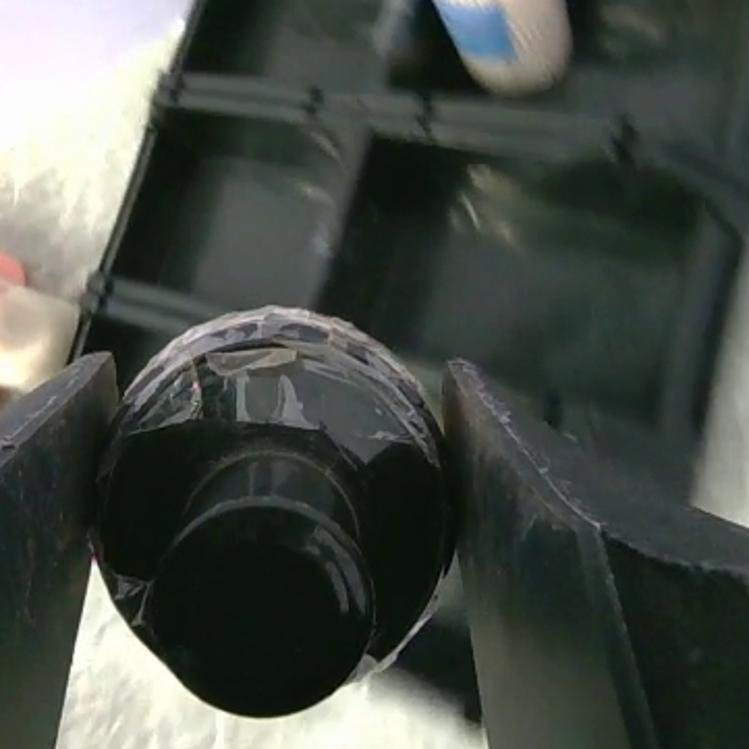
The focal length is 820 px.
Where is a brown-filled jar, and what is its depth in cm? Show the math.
Position in the image: (270, 407)
Edges: (110, 596), (431, 415)
Size in pixels = sqrt((431 - 110)**2 + (596 - 415)**2) = 369 px
Actual size ~ 5.8 cm
Depth = focal length * actual size / size in pixels = 820 * 5.8 / 369 = 12.9 cm
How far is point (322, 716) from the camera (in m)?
0.407
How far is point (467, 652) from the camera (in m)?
0.382
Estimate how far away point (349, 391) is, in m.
0.125
